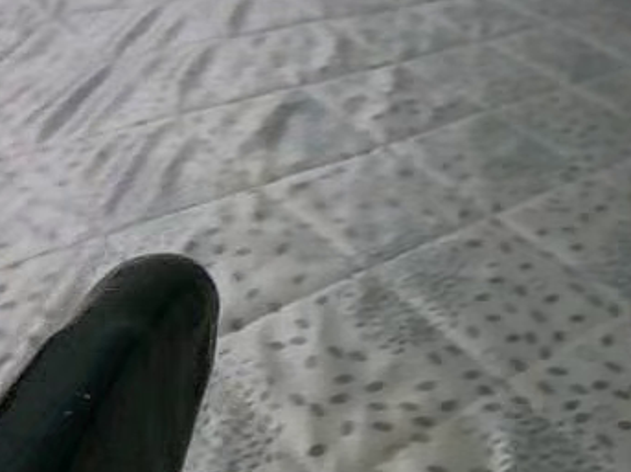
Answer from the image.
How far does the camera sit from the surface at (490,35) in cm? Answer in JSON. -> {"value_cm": 65.0}
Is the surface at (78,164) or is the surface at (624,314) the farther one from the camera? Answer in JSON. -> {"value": "surface at (78,164)"}
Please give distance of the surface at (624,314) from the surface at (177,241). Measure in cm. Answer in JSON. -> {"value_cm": 23.9}
